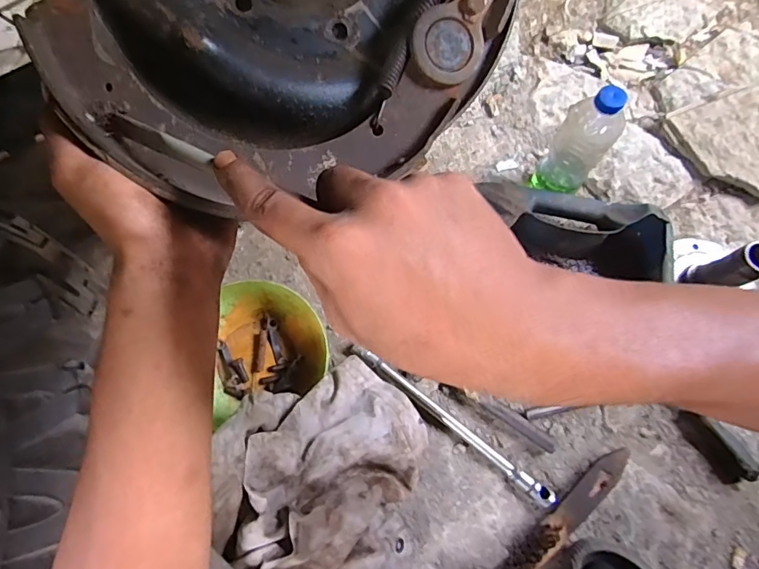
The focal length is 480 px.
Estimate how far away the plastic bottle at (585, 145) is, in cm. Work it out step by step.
Endpoints: (617, 85), (554, 191)
Physical size ≈ 16.4 cm
Apparent size = √((617 - 554)² + (191 - 85)²) = 123 px
Distance = focal length · physical size / apparent size = 480 · 16.4 / 123 = 64.0 cm
